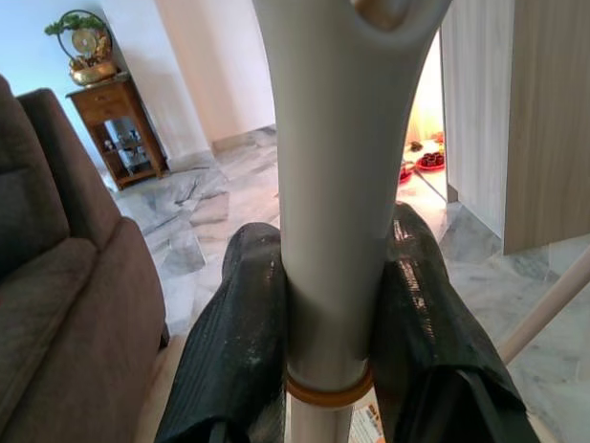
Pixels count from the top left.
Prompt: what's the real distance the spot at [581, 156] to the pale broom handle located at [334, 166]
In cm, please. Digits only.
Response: 130.0

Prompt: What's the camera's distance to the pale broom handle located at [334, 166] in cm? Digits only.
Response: 6.0

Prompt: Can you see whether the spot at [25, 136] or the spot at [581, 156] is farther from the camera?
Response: spot at [581, 156]

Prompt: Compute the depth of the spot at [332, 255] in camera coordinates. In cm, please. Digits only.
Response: 6.9

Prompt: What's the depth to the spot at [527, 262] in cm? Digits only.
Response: 117.1

